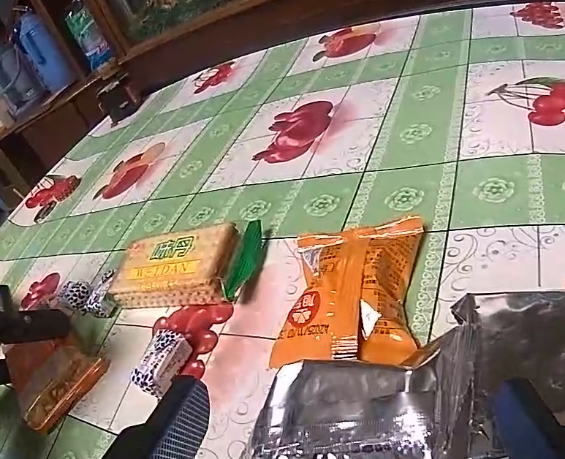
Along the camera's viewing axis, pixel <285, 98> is 41.9 centimetres out.
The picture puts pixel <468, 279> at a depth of 18.5 centimetres.
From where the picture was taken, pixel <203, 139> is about 42.8 centimetres away.
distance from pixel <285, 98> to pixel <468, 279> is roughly 28.8 centimetres
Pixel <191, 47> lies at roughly 131.6 centimetres from the camera.
